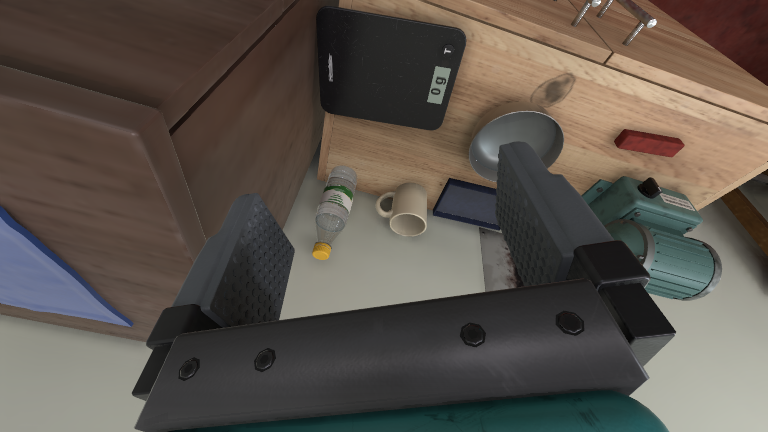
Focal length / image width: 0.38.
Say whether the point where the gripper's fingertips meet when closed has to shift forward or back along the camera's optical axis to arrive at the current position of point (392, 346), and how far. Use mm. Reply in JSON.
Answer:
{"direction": "back", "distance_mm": 70}

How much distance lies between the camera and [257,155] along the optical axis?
347 millimetres

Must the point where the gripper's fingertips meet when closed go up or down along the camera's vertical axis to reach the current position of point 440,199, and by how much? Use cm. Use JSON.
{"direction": "up", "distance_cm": 3.2}

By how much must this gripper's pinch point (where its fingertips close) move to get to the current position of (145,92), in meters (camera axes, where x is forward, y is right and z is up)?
(0.042, -0.134, 0.065)

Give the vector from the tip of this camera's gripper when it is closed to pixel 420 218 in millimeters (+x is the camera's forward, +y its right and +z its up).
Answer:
(563, 83, -11)

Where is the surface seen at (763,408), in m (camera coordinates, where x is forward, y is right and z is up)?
(0.649, 0.801, -0.406)

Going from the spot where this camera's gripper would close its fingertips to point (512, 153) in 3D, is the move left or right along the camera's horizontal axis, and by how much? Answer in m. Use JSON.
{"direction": "right", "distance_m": 0.045}

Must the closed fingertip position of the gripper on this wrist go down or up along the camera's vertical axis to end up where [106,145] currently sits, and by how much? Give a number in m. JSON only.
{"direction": "up", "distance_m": 0.029}

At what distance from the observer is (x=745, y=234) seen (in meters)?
1.072

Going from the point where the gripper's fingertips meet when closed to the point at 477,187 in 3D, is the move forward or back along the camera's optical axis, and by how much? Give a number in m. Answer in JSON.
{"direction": "forward", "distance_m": 0.529}

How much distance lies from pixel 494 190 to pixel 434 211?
14.1 cm

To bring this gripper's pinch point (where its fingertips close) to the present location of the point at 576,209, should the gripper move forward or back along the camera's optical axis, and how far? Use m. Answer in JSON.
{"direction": "back", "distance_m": 0.048}

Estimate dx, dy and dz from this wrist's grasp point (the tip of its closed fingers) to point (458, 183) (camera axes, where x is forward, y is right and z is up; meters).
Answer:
(0.525, 0.160, 0.064)

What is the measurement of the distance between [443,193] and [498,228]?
18.1 cm

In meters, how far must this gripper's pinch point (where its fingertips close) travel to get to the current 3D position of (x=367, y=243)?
0.519

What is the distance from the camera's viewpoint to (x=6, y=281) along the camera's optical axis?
0.985ft

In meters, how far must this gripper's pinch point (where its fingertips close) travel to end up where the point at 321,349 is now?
0.076

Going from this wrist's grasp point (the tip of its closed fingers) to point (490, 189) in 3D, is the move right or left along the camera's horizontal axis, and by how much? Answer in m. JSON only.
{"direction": "right", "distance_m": 0.231}

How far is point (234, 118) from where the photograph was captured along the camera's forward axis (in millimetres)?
264

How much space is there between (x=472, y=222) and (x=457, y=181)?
0.441ft
